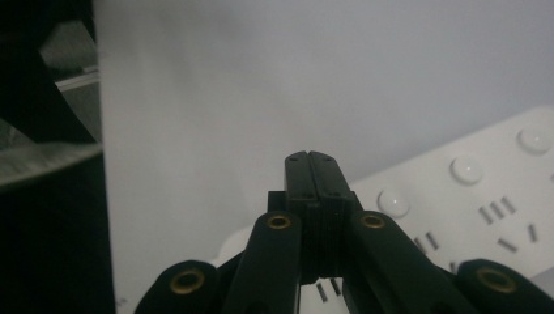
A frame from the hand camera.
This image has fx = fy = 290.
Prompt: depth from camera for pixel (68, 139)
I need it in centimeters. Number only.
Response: 38.1

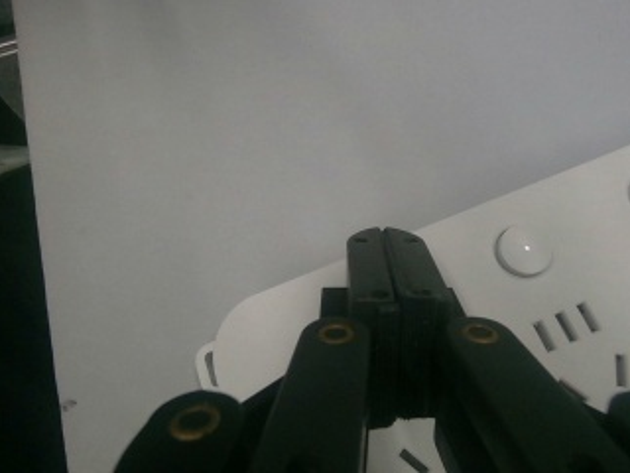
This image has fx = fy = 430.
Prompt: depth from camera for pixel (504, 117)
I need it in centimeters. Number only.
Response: 16.5

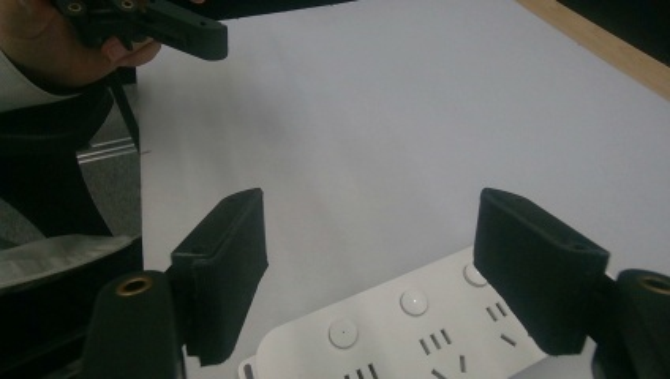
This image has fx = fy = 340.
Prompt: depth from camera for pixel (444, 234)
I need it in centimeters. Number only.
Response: 25.4

